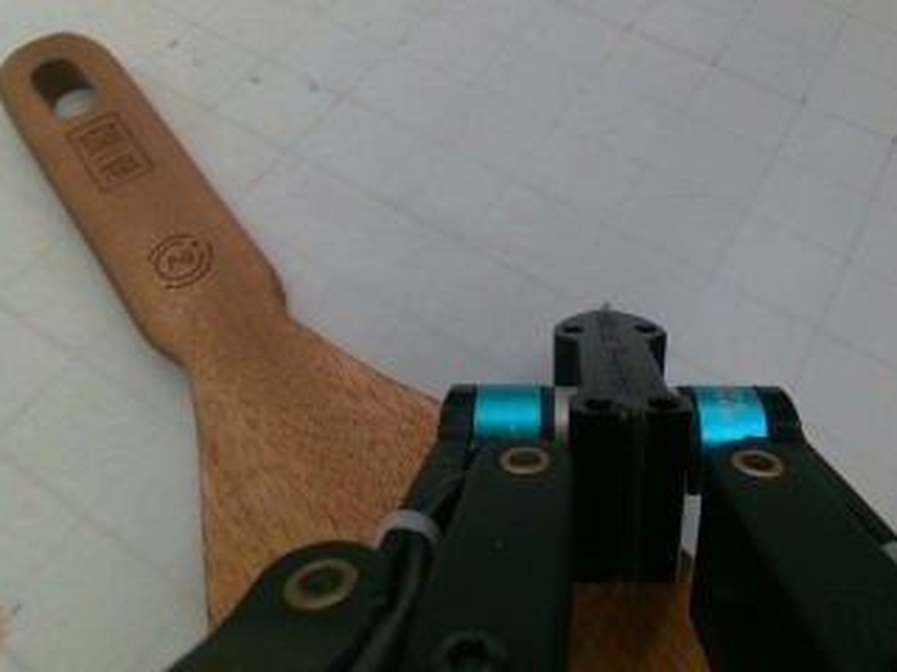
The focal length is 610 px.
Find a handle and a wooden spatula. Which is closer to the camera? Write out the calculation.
Handle: pixel (192, 273), depth ≈ 11.6 cm
Wooden spatula: pixel (315, 429), depth ≈ 9.2 cm
Comparison: 9.2 < 11.6
Answer: wooden spatula
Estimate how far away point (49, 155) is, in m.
0.128
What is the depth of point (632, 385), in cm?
7.8
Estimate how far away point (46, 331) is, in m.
0.114
